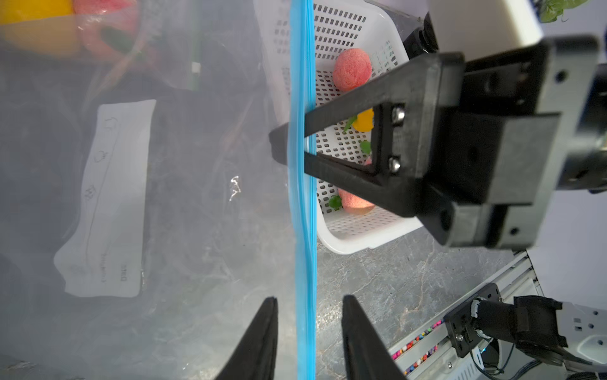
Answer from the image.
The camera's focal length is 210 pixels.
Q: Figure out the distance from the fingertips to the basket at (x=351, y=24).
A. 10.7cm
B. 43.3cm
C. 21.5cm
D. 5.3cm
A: B. 43.3cm
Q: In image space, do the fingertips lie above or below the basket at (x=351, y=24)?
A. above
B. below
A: B. below
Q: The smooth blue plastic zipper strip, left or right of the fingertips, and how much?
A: left by 0.6cm
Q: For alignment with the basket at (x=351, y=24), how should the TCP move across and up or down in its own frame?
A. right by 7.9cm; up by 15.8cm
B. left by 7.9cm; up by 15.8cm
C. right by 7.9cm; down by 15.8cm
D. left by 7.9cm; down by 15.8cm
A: A. right by 7.9cm; up by 15.8cm
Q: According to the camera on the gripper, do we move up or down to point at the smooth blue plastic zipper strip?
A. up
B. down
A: A. up
